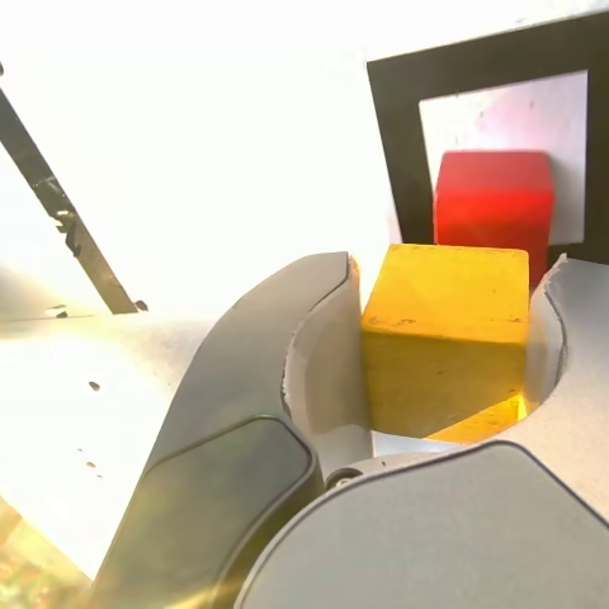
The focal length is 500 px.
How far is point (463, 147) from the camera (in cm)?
20.1
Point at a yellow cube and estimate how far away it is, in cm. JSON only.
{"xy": [445, 334], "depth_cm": 11.5}
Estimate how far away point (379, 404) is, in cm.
12.9
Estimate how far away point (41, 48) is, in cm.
21.2
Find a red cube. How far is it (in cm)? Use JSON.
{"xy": [496, 201], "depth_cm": 16.3}
